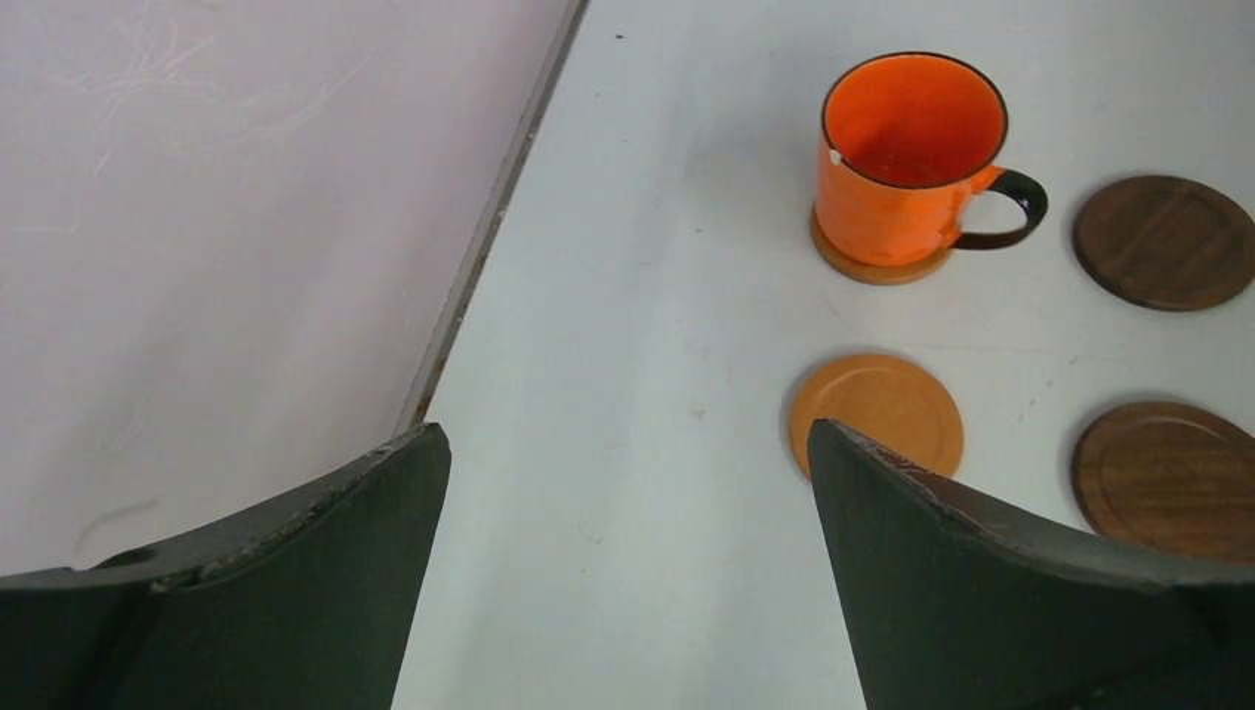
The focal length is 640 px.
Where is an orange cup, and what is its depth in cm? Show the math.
Position in the image: (912, 136)
Edges: (904, 53), (939, 248)
Apparent size = √((939 - 904)² + (248 - 53)²) = 198 px
True size ≈ 10.5 cm
Depth = focal length × true size / apparent size = 640 × 10.5 / 198 = 33.9 cm
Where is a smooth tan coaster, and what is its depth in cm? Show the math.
Position in the image: (878, 392)
Edges: (792, 415), (959, 415)
Apparent size = 959 - 792 = 167 px
True size ≈ 8.8 cm
Depth = focal length × true size / apparent size = 640 × 8.8 / 167 = 33.7 cm
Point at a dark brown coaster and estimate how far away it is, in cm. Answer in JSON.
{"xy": [1165, 232], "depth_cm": 35.8}
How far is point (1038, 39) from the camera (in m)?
0.436
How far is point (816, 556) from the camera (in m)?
0.329
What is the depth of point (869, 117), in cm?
36.2
